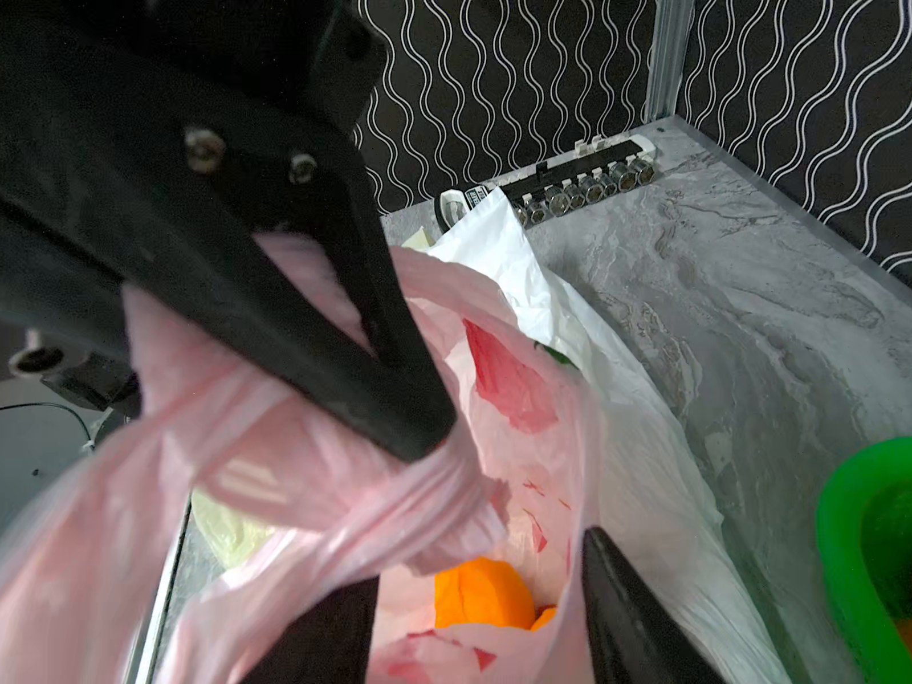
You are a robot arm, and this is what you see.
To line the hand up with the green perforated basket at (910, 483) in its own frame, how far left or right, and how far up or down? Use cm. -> 23.2 cm to the right, 7.2 cm down.
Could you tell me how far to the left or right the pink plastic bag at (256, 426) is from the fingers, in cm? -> 3.6 cm to the left.
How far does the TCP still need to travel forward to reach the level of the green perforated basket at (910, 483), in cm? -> ~9.2 cm.
